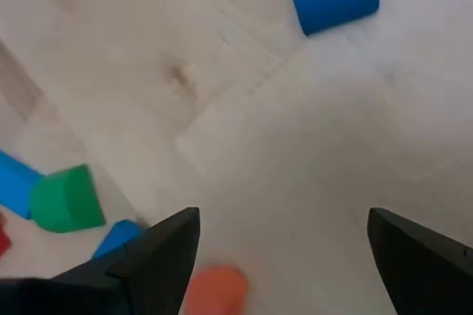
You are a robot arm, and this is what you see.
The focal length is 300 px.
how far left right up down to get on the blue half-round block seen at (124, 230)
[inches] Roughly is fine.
The offset is 3 inches to the left and 1 inch down.
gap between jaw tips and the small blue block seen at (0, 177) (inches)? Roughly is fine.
7 inches in a straight line.
